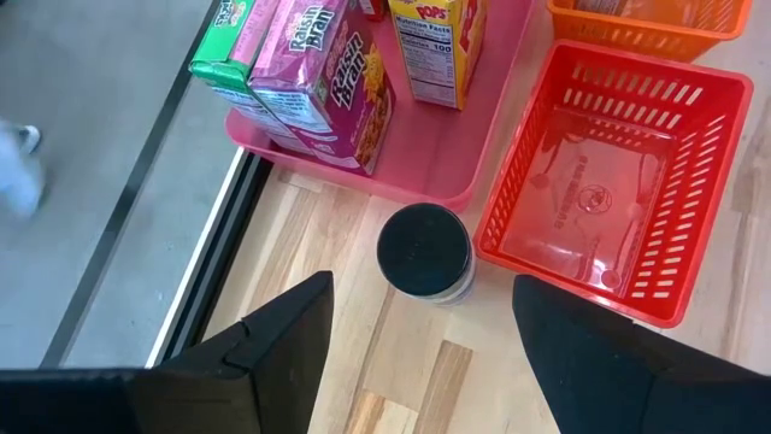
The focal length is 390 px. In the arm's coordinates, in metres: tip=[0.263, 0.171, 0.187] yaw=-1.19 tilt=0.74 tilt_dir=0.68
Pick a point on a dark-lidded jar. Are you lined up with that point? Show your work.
Dark-lidded jar: pixel (424, 252)
Going straight down, the gripper lands at: (471, 332)
Offset right in the picture ~ -0.011 m
Offset up in the picture ~ 0.028 m
Picture right, in the arm's axes = (cos(yaw), sin(yaw)) = (cos(-1.19), sin(-1.19)) = (0.372, -0.928)
Picture up, in the arm's axes = (-sin(yaw), cos(yaw)) = (0.928, 0.372)
Move = offset right * picture right + offset up * picture up = -0.011 * (0.372, -0.928) + 0.028 * (0.928, 0.372) = (0.022, 0.021) m
New position = tip + move = (0.263, 0.171) + (0.022, 0.021) = (0.285, 0.192) m
Length of the move = sqrt(0.022**2 + 0.021**2) = 0.030 m
Lined up (within 0.02 m)? 0.030 >= 0.02, so no
